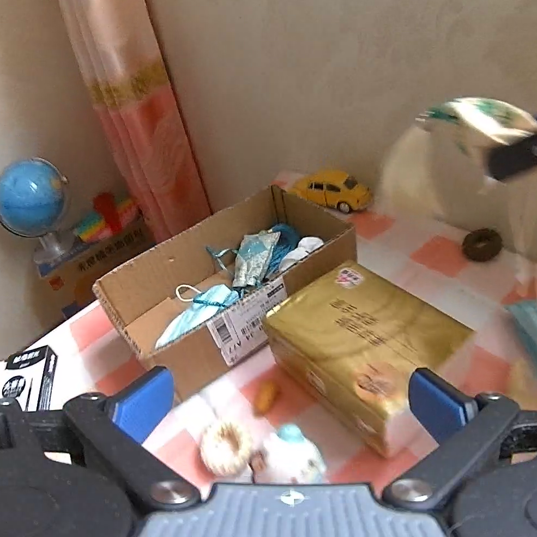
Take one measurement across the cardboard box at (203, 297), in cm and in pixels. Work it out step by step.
Real span ≈ 24.2 cm
Edge pixels: (131, 346), (331, 211)
Span in the image = √((331 - 131)² + (346 - 211)²) = 241 px
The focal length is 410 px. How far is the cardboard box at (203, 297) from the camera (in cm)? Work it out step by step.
Depth = focal length × real span / span in the image = 410 × 24.2 / 241 = 41.2 cm
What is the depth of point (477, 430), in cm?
7.3
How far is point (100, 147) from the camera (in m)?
1.106
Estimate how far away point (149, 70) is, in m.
0.750
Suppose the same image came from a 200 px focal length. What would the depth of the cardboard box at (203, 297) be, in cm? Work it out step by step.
Depth = focal length × real span / span in the image = 200 × 24.2 / 241 = 20.1 cm
